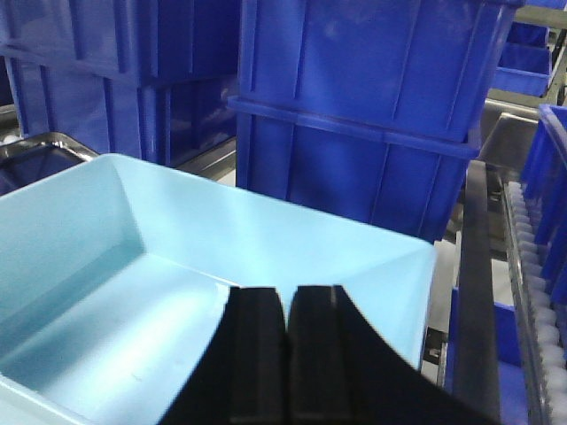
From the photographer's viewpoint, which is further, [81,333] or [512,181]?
[512,181]

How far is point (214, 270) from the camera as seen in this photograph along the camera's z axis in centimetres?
41.6

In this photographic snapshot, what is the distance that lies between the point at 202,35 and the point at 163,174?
334mm

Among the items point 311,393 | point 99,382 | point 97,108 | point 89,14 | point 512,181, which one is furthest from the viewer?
point 512,181

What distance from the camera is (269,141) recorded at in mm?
616

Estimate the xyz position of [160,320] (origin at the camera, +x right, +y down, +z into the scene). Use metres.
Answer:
(-0.103, 0.102, 0.369)

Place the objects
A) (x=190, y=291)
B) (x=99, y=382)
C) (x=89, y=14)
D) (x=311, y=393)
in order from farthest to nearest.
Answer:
(x=89, y=14), (x=190, y=291), (x=99, y=382), (x=311, y=393)

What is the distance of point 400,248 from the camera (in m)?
0.345

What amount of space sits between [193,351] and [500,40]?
1.450ft

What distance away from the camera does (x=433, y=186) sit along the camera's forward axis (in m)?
0.559

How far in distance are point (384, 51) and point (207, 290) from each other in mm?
339

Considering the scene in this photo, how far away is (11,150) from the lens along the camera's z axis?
27.26 inches

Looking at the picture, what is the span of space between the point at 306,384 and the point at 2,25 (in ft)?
2.627

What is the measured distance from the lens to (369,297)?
367mm

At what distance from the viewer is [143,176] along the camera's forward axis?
406mm

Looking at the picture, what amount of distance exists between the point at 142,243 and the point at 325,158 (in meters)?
0.271

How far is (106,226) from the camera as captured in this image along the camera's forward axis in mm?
411

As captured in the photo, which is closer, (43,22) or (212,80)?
(43,22)

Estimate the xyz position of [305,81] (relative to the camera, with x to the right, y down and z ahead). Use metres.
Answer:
(0.027, -0.151, 0.566)

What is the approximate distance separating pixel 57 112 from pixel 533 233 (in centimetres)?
80.8

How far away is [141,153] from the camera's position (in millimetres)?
703

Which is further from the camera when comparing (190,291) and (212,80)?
(212,80)

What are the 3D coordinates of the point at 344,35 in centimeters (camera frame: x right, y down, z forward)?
(7.2, -19.4, 52.6)
